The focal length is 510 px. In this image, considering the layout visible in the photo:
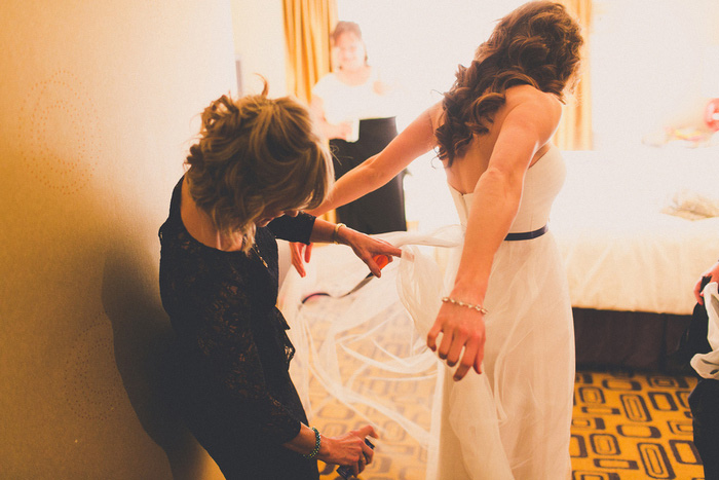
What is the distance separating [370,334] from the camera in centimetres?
179

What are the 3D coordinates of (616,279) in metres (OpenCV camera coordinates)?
(1.31, 0.20, 2.62)

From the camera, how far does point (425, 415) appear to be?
2.17 metres

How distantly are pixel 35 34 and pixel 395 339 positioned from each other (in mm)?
1456

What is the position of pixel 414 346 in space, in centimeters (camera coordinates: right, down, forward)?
(19, 36, 175)

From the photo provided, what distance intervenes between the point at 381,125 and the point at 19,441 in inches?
151

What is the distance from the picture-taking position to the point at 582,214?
2859 mm

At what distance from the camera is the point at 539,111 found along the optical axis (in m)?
1.09

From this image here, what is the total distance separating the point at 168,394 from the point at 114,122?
2.13 feet

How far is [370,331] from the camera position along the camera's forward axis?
69.7 inches

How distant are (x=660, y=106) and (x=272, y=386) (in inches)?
208

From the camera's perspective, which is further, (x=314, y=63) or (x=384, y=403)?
(x=314, y=63)

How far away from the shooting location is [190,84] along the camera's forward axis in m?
1.39

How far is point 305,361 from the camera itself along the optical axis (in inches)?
68.1

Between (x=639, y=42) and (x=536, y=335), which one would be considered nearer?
(x=536, y=335)

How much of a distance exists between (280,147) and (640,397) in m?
2.45

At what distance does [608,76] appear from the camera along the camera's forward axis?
5.11m

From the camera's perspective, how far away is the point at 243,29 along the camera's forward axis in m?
5.30

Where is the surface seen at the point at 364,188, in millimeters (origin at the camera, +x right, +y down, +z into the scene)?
(14, -155, 1549)

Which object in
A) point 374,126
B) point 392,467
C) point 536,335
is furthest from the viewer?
point 374,126

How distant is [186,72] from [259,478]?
3.37 feet

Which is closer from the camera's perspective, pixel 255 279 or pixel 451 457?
pixel 255 279

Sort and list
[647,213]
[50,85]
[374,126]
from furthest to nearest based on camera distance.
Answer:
[374,126], [647,213], [50,85]
